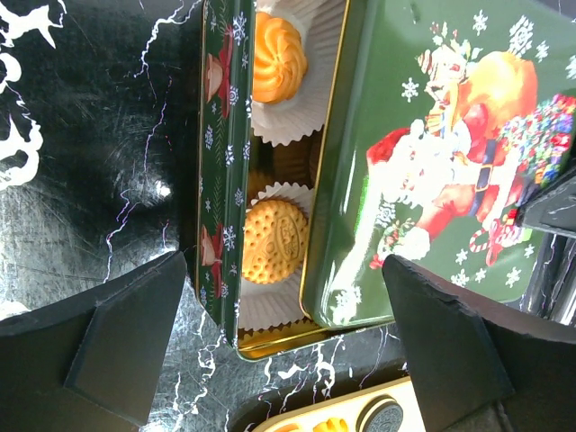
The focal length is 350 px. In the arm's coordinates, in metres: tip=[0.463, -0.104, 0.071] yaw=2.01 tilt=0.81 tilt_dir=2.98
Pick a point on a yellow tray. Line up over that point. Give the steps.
Yellow tray: pixel (353, 409)
Where the gripper would land: (249, 243)
Offset right in the picture ≈ 0.101 m
Offset up in the picture ≈ -0.162 m
Picture right, in the arm's axes = (cos(yaw), sin(yaw)) = (cos(2.01), sin(2.01)) = (-0.425, 0.905)
Picture up, in the arm's axes = (-sin(yaw), cos(yaw)) = (-0.905, -0.425)
Move = offset right × picture right + offset up × picture up = 0.101 × (-0.425, 0.905) + (-0.162) × (-0.905, -0.425) = (0.104, 0.160) m
New position = tip + move = (0.463, -0.104) + (0.104, 0.160) = (0.567, 0.056) m
Length of the move = √(0.104² + 0.160²) = 0.191 m
Lined up before the move (within 0.02 m)? 0.191 ≥ 0.02, so no
